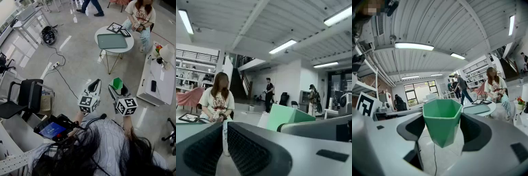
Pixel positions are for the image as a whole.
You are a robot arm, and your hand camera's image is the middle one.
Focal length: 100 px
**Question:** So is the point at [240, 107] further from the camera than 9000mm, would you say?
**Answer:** no

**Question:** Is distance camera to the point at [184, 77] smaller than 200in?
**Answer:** yes

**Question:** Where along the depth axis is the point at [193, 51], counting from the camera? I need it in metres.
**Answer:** approx. 3.771m

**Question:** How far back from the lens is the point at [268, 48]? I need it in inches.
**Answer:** approx. 173.8in

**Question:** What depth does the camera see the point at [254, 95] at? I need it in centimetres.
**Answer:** approx. 594.7cm

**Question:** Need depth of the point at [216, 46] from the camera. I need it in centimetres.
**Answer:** approx. 390.6cm

